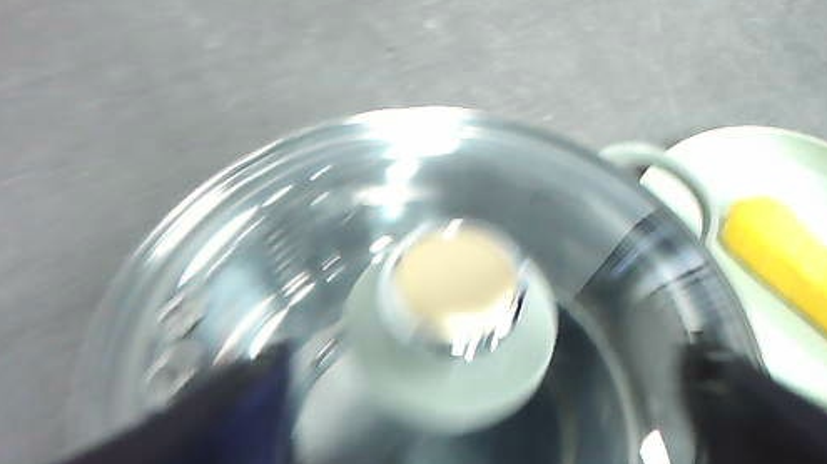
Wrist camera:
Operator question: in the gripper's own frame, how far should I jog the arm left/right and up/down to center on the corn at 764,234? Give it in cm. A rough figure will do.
right by 16 cm, down by 10 cm
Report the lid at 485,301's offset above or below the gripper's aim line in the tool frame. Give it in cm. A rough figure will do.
down by 4 cm
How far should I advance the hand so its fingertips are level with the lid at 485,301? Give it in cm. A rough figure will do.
roughly 9 cm
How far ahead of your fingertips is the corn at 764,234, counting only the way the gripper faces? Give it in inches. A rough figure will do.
roughly 12 in
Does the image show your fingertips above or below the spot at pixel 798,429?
above
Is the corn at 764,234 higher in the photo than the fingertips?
yes
